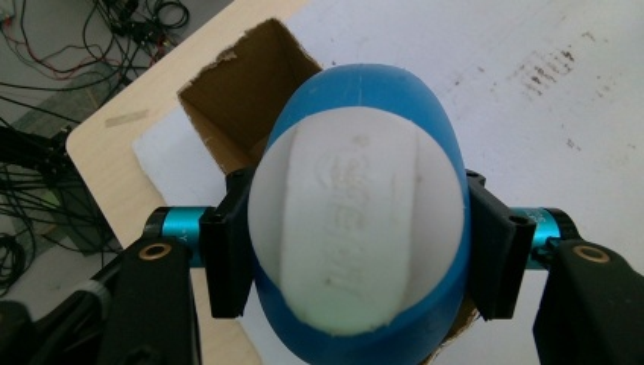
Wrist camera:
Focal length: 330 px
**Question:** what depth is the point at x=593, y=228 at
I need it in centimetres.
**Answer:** About 34cm

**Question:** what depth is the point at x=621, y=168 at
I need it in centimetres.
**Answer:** About 34cm

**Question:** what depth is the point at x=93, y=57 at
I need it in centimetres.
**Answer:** About 124cm

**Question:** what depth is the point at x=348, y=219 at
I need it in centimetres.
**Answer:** About 7cm

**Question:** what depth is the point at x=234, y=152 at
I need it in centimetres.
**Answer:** About 30cm

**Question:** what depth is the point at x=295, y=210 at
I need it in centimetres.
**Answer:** About 7cm

